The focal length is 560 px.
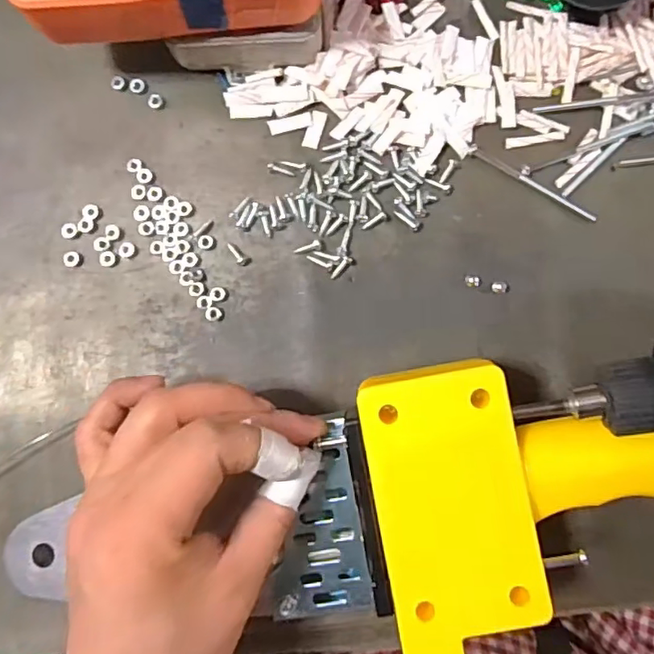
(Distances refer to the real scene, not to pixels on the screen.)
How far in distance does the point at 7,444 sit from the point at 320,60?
0.236 meters

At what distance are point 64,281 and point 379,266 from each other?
15.4 cm

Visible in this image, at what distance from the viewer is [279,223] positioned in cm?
27.5

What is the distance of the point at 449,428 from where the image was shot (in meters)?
0.221

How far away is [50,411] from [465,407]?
0.192 m

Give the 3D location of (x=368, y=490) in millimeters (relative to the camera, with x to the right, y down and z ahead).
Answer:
(17, 64, 225)

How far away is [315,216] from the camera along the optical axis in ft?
0.900

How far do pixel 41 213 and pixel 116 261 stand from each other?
0.146 feet

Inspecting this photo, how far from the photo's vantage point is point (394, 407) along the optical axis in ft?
0.729

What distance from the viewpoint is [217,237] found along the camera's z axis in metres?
0.278

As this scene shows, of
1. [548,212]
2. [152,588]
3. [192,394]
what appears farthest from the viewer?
[548,212]

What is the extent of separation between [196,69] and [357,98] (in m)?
0.083

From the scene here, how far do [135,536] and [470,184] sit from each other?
0.689ft

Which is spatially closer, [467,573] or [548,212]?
[467,573]

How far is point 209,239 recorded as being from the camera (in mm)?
277

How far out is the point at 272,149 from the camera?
0.277 m

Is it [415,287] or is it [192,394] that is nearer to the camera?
[192,394]

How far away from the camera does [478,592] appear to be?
221 millimetres

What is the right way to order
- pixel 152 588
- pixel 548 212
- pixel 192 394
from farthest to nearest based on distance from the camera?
pixel 548 212 → pixel 192 394 → pixel 152 588

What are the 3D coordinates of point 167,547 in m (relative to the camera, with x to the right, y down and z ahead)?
(-0.049, 0.069, 0.187)

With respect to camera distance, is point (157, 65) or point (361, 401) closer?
point (361, 401)

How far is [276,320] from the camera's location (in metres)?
0.276

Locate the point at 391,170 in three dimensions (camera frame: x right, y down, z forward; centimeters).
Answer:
(3.3, -8.0, 27.4)
